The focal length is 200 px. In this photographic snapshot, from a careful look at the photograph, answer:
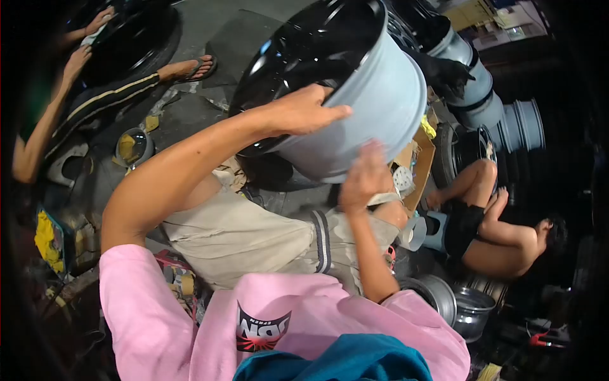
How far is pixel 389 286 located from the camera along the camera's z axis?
37.3cm

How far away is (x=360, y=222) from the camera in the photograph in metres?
0.415

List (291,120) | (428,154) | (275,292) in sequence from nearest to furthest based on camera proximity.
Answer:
(291,120), (275,292), (428,154)

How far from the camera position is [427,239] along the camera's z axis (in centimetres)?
98.6

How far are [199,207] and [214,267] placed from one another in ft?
0.381

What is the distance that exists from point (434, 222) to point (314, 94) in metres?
1.277

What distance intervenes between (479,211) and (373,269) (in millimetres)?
704

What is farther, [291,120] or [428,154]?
[428,154]

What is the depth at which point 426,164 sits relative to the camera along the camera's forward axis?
93.2 centimetres

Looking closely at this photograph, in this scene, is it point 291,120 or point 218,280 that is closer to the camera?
point 291,120

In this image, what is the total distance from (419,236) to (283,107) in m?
0.925

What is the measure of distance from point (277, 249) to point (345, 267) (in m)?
0.199

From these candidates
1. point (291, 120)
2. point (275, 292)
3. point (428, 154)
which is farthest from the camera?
point (428, 154)

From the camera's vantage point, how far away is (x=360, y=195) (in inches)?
15.59

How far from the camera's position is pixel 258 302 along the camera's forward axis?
266 mm

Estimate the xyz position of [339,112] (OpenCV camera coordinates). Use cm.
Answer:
(4.0, -11.8, 24.7)

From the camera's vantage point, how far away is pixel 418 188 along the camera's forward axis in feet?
2.998

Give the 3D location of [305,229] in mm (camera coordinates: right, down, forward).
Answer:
(-10, 74, 453)

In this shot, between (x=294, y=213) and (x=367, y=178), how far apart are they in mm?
457

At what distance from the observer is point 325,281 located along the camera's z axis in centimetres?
40.0

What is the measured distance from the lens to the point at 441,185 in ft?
3.382

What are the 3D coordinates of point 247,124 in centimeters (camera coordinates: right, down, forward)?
(-6.7, -7.8, 19.0)
